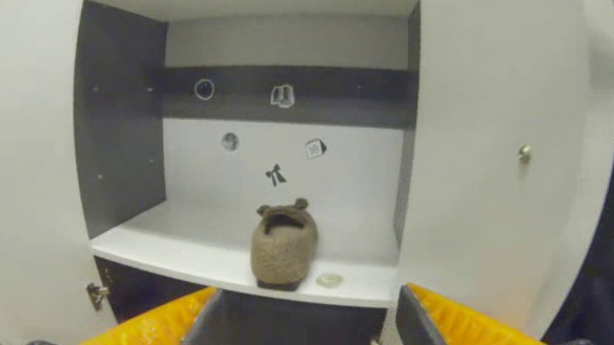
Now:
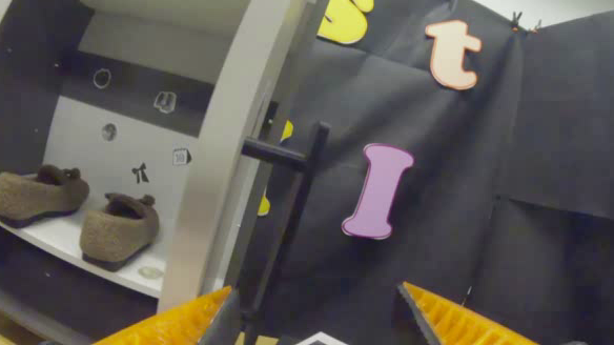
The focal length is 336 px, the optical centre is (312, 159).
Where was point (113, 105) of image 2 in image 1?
[225, 114]
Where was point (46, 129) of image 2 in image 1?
[160, 156]
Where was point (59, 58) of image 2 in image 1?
[150, 81]
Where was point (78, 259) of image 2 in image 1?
[253, 287]
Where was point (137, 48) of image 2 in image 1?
[231, 49]
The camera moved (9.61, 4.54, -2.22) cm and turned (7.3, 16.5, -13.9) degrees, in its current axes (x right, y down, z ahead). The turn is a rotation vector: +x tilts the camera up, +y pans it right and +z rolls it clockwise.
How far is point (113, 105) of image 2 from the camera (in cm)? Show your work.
Match in image 1: (225, 114)
Lens distortion: too large to triangulate
Depth ≈ 62.5 cm
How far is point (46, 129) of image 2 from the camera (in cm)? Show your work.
Match in image 1: (160, 156)
Lens distortion: too large to triangulate
Depth ≈ 59.6 cm
